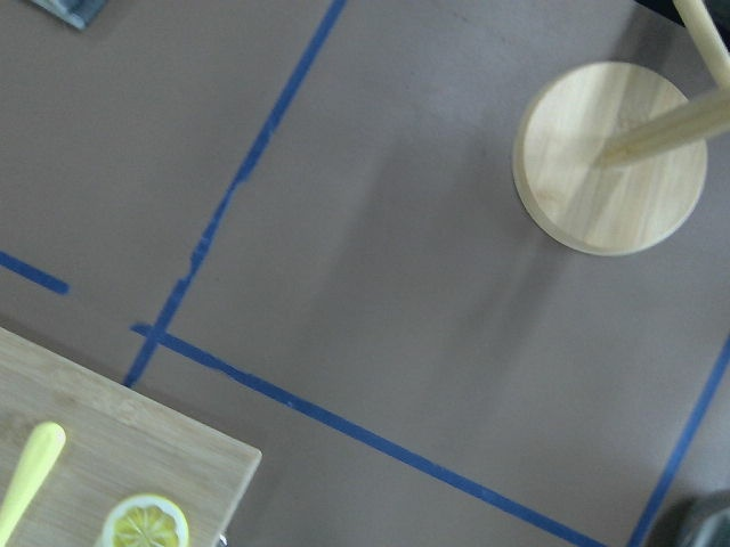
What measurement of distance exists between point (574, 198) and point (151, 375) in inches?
13.37

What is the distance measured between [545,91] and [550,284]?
0.147 m

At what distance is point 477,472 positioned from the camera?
39.7cm

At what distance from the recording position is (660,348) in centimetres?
40.7

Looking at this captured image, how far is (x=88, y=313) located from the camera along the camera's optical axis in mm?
384

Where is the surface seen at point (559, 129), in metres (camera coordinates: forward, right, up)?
(0.397, 0.145, 0.107)

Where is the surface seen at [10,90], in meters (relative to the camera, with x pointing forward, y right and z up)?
(0.386, -0.261, 0.133)

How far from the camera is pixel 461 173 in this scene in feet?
1.319

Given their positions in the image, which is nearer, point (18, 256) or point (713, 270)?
point (18, 256)

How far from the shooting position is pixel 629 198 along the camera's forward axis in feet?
1.303

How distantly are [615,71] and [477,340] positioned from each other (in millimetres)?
232

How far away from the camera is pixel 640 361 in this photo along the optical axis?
15.97 inches

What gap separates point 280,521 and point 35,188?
303 millimetres

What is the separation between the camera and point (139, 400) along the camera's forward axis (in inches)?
14.76

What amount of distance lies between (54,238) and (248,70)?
189 millimetres

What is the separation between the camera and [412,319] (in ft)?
1.304

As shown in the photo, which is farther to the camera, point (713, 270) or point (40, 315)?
point (713, 270)

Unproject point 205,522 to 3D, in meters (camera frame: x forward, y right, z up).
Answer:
(0.371, -0.113, -0.177)

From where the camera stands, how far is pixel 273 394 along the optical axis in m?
0.390

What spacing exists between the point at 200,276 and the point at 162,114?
12.4 cm
